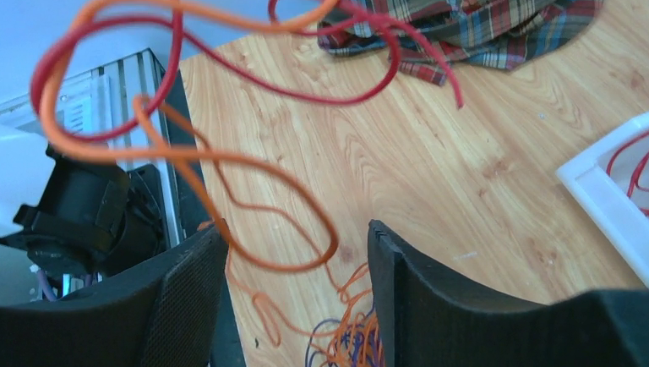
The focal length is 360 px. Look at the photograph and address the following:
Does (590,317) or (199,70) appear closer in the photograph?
(590,317)

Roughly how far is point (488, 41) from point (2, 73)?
63.2 cm

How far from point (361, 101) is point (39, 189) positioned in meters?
0.314

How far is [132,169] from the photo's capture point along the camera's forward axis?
1.370 ft

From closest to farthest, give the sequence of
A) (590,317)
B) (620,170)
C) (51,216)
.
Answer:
(590,317)
(51,216)
(620,170)

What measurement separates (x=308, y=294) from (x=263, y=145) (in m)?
0.175

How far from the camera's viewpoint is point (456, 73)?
1.382ft

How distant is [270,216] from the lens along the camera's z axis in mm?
369

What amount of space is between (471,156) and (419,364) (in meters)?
0.322

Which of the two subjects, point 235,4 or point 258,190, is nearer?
point 258,190

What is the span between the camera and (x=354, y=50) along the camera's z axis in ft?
1.455

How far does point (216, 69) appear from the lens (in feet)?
1.581

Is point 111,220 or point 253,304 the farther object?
point 253,304

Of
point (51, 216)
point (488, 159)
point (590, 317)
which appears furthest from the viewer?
point (488, 159)

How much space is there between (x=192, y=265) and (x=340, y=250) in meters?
0.248

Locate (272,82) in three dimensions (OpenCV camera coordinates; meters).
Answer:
(-0.066, -0.127, 0.456)

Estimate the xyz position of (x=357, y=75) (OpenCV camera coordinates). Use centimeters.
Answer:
(4.0, -13.1, 44.1)

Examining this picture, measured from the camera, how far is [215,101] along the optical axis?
1.495ft

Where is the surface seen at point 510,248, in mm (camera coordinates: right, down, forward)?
(164, 57, 323)

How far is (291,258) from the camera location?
1.136ft

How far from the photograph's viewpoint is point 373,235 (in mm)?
139

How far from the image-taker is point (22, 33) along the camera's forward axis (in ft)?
1.469

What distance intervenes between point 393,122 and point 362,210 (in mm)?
110
